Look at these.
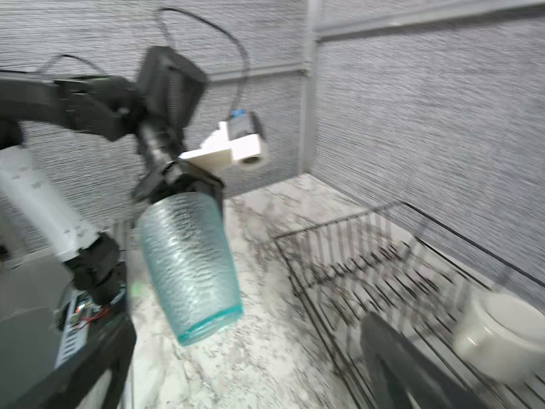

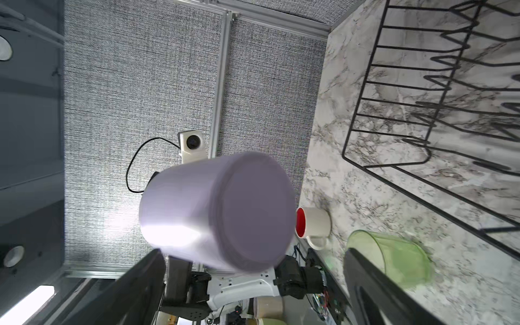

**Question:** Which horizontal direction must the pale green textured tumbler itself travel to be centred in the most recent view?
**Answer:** left

